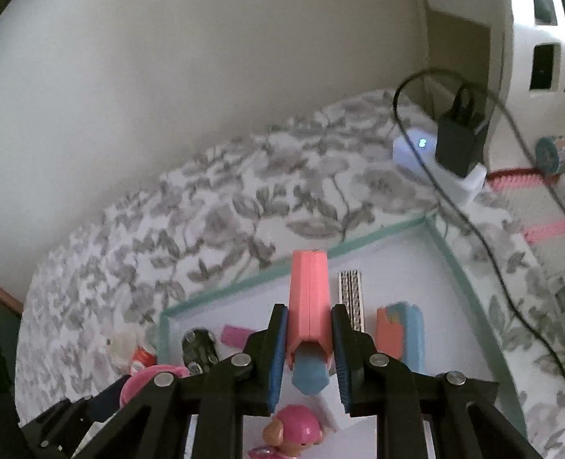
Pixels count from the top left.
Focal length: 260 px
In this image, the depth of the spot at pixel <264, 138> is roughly 423 mm.
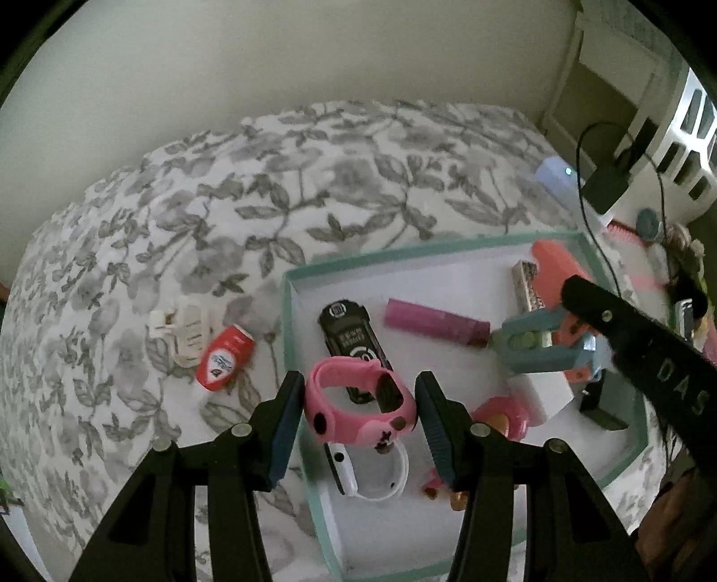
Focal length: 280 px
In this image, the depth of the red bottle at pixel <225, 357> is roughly 182 mm.
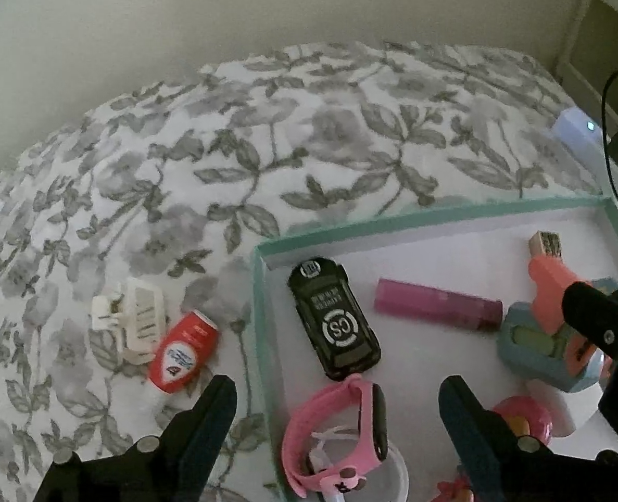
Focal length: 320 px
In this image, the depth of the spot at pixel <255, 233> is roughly 228 mm.
